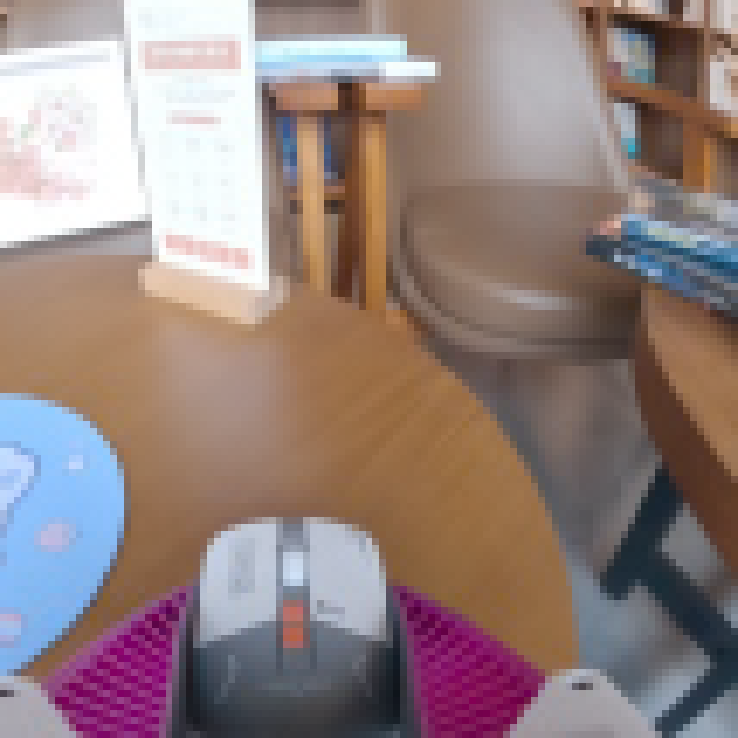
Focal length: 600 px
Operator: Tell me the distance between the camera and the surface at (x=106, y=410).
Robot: roughly 31.3 cm
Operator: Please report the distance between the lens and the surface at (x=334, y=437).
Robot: roughly 30.7 cm
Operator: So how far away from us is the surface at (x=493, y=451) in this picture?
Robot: roughly 30.3 cm
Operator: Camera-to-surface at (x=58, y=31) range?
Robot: roughly 79.9 cm
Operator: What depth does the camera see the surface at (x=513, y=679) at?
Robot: roughly 10.6 cm
